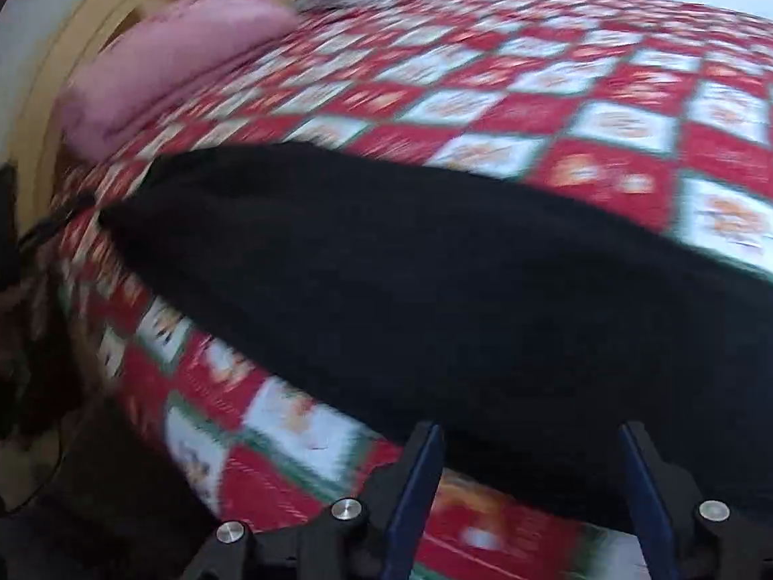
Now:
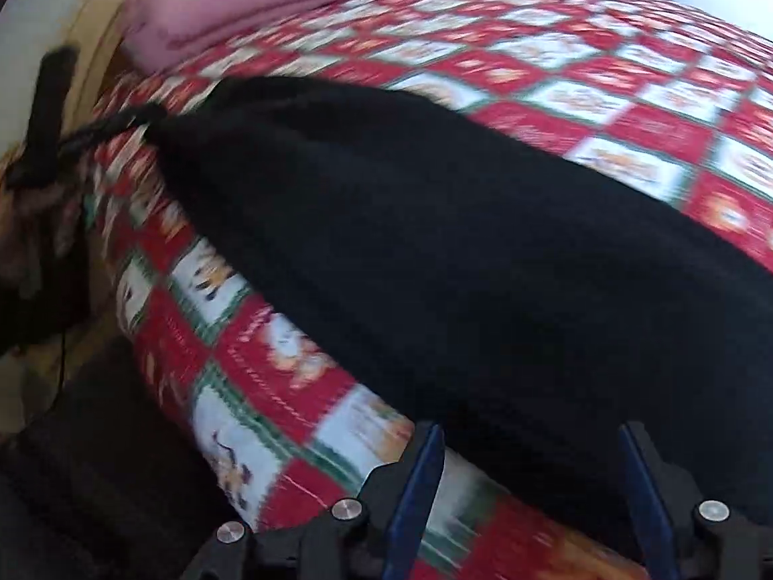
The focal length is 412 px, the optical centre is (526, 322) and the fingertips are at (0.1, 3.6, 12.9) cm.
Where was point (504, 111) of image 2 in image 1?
[380, 134]
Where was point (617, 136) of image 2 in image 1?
[481, 129]
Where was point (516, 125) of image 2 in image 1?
[389, 145]
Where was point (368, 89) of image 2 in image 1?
[266, 146]
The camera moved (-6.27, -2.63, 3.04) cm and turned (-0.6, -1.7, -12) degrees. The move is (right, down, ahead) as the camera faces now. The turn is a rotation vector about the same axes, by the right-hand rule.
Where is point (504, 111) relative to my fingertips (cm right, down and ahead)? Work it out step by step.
In image 1: (380, 134)
Lens distortion: too large to triangulate
Depth by eye ≈ 28.5 cm
Right of the camera ≈ -1.6 cm
Down from the camera ≈ -16.1 cm
Offset = (right, down, depth) - fingertips = (-1.6, -16.1, 28.5) - (0.1, 3.6, 12.9) = (-1.7, -19.7, 15.6) cm
Between the fingers? no
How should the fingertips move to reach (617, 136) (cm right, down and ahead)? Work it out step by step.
In image 1: (481, 129)
Lens distortion: too large to triangulate
Depth by eye ≈ 28.1 cm
Right of the camera ≈ 6.8 cm
Down from the camera ≈ -13.9 cm
Offset = (right, down, depth) - fingertips = (6.8, -13.9, 28.1) - (0.1, 3.6, 12.9) = (6.7, -17.5, 15.2) cm
Between the fingers? no
